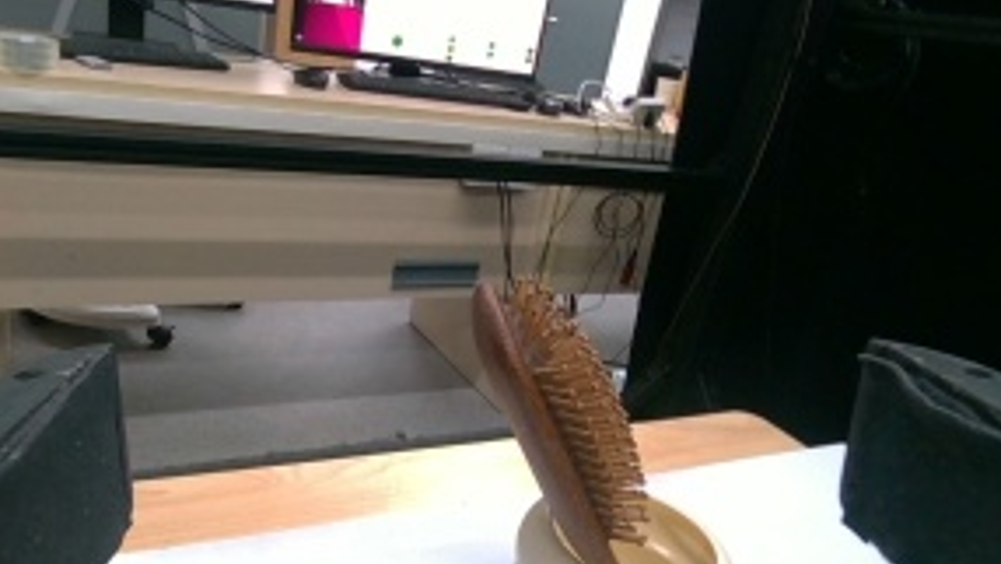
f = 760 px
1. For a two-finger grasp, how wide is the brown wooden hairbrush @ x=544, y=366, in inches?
roughly 1.6 inches
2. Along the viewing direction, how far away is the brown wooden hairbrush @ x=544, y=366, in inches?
roughly 11.2 inches
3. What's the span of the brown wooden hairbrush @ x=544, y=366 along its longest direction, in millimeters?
roughly 109 millimeters
